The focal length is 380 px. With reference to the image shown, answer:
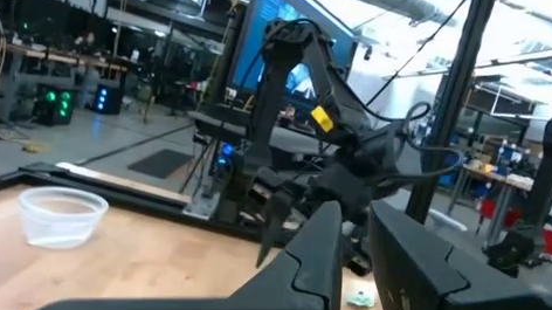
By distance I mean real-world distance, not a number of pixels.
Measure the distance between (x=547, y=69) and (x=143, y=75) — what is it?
18.182 ft

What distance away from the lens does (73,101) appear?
505.8 centimetres

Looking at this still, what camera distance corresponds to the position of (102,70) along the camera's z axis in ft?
18.599

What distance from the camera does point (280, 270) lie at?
2.68 inches

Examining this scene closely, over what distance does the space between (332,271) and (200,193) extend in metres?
0.768

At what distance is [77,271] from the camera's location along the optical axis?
0.492 metres

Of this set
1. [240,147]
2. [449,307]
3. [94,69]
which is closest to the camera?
[449,307]

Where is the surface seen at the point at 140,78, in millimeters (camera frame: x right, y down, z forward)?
(-1950, -1112, 5722)

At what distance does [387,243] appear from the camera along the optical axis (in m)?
0.083

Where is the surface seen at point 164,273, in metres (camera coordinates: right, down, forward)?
(-0.151, 0.162, 0.540)

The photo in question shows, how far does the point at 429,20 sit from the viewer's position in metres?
4.474

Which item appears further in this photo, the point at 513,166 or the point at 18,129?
the point at 513,166

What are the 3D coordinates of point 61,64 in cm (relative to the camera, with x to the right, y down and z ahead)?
(-265.8, -112.7, 497.5)

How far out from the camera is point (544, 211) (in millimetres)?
751

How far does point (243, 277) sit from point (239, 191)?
7.78 inches

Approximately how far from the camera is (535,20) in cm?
401.2

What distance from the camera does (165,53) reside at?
5682mm

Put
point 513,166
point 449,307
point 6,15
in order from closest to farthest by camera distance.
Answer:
point 449,307
point 6,15
point 513,166

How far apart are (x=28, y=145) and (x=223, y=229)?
363.6 centimetres

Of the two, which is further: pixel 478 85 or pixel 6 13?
pixel 478 85

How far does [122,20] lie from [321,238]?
20.156 feet

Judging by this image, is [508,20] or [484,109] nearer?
[508,20]

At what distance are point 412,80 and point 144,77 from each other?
3799 millimetres
